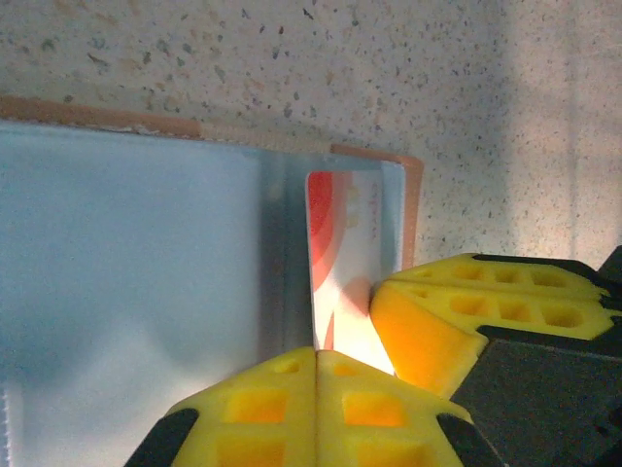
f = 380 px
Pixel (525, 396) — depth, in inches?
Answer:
3.8 inches
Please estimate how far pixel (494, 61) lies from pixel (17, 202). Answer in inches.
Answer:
8.2 inches
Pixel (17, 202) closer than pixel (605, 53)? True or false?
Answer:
true
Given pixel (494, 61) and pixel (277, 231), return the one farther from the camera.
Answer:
pixel (494, 61)
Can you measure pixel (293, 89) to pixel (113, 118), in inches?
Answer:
2.1 inches
